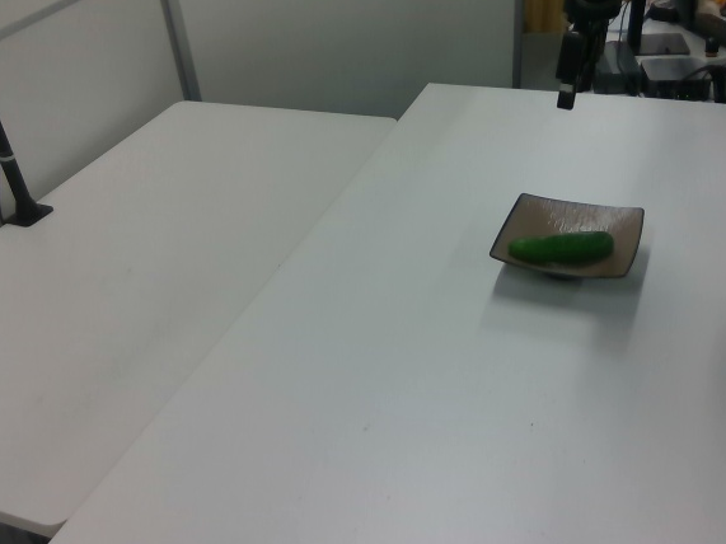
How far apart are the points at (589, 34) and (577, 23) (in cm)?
2.2
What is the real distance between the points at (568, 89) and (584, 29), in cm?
7.6
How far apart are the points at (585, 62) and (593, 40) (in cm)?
3.2
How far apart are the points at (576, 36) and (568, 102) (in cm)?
8.9
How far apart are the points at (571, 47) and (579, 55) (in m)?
0.014
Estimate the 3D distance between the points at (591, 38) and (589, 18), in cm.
3.4
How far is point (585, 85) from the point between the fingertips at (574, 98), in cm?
4.4
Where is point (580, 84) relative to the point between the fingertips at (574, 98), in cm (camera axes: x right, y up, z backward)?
1.6, 2.8, -3.0
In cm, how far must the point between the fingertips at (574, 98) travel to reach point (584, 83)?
4.4
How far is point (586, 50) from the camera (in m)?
1.021
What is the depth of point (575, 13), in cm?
99.7
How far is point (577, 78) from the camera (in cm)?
101.7
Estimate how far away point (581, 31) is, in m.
1.003
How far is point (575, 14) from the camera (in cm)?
99.8
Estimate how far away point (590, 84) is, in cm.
111.1
